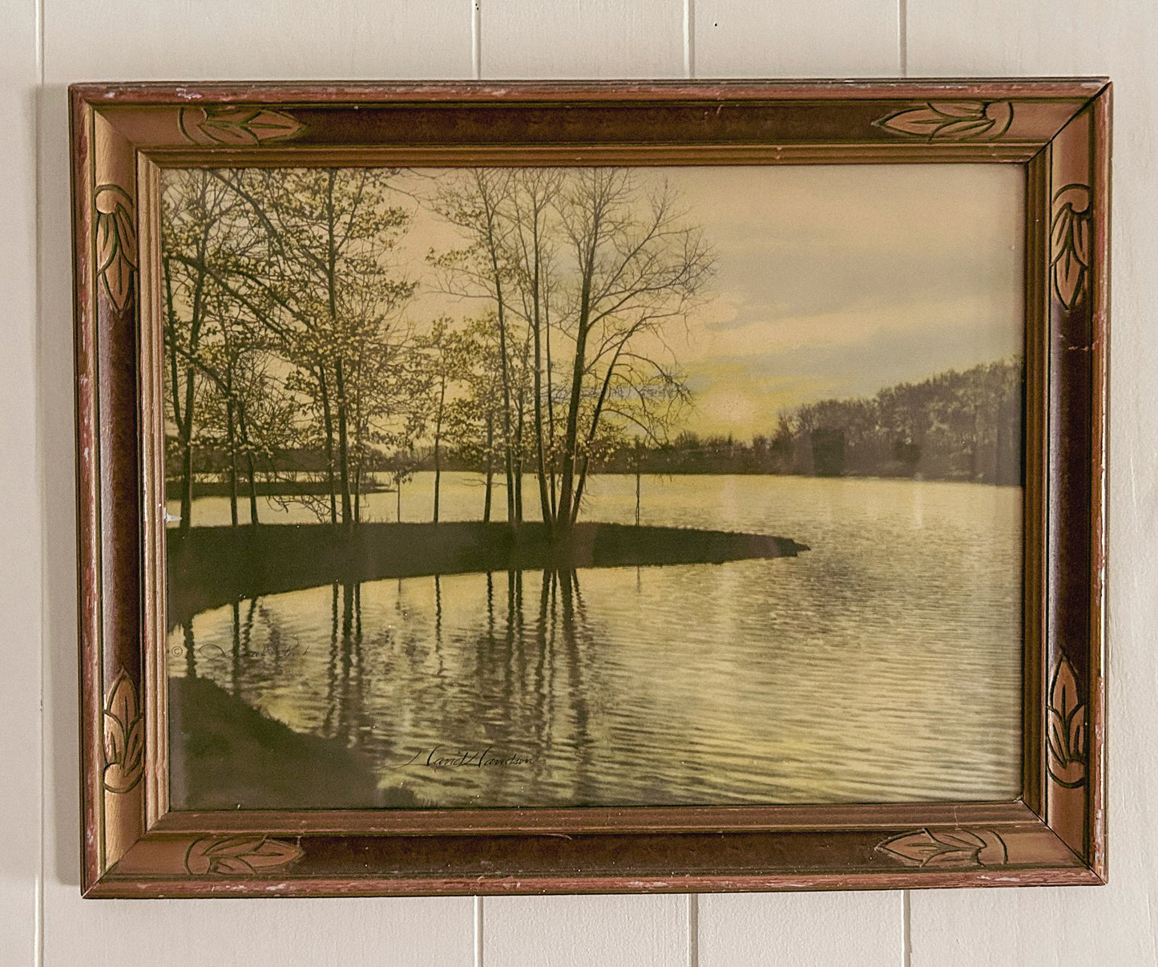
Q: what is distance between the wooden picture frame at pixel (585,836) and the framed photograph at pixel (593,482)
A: Best guess: 158 mm.
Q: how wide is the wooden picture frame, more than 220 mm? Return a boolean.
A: true
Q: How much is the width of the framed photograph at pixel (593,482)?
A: Approximately 457 mm.
